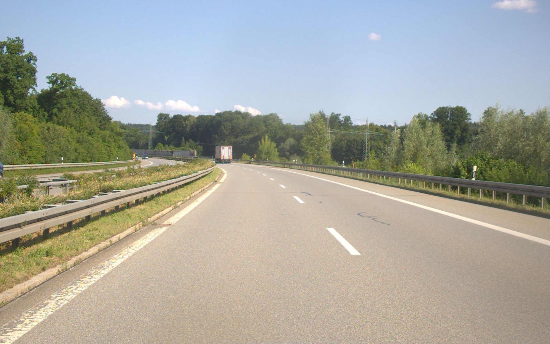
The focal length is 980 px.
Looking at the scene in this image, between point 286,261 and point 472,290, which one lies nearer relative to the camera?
point 472,290

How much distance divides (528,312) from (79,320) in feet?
14.5

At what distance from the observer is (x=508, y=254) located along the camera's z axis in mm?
15561

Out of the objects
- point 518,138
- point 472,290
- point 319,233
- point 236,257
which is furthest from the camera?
point 518,138

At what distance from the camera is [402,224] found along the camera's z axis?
22769 millimetres

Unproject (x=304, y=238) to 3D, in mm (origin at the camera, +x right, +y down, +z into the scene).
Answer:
(596, 1324, 18580)

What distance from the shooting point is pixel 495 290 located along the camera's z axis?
451 inches

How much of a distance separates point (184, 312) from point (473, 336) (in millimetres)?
2852

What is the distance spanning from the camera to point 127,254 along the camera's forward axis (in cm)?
1542

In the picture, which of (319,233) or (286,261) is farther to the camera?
(319,233)

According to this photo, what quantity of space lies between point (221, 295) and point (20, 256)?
3648 mm

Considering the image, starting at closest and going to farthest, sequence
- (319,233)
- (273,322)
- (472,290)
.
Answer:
(273,322)
(472,290)
(319,233)

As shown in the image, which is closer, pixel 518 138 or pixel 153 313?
pixel 153 313

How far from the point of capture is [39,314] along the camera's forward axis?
9.52 meters

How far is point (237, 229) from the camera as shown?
21.0 meters

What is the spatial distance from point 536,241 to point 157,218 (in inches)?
341

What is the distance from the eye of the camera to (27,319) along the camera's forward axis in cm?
932

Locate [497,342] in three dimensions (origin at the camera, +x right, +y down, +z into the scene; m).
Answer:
(1.86, 1.43, 8.16)

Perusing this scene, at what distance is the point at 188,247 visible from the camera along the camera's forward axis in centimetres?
1673

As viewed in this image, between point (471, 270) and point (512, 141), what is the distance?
41.3m

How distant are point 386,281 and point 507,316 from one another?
2.81 m

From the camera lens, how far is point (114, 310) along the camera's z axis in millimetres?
9756

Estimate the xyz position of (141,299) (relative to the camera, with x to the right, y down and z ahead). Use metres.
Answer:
(-1.42, 1.40, 10.52)
